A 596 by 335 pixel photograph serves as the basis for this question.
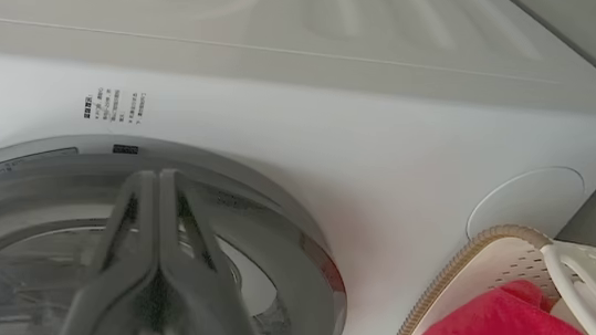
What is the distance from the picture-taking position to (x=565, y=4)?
691mm

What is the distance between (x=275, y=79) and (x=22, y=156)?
0.21m

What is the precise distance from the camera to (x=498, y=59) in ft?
1.84

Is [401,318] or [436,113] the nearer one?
[436,113]

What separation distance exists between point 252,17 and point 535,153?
0.28 m

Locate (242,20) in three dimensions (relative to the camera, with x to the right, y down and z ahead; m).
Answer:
(-0.051, -0.135, 0.501)

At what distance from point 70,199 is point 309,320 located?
28.2 centimetres

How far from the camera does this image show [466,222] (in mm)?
595

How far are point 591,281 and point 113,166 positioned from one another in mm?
358

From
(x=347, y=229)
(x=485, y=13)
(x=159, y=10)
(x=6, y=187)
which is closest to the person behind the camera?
(x=6, y=187)

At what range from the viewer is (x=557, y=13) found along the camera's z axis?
2.297 ft

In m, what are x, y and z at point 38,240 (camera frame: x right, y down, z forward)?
(-0.235, 0.069, 0.460)

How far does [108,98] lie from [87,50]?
42 millimetres

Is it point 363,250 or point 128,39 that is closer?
point 128,39

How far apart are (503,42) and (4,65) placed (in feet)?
1.55

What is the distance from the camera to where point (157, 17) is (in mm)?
467

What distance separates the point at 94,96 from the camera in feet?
1.31

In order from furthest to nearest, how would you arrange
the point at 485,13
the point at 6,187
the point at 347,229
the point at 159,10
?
the point at 485,13, the point at 347,229, the point at 159,10, the point at 6,187

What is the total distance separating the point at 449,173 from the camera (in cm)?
54.4

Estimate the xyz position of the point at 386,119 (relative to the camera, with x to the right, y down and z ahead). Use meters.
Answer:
(0.068, -0.040, 0.486)

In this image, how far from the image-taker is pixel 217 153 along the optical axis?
18.27 inches

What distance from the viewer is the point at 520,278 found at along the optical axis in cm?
60.1

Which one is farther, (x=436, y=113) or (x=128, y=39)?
(x=436, y=113)
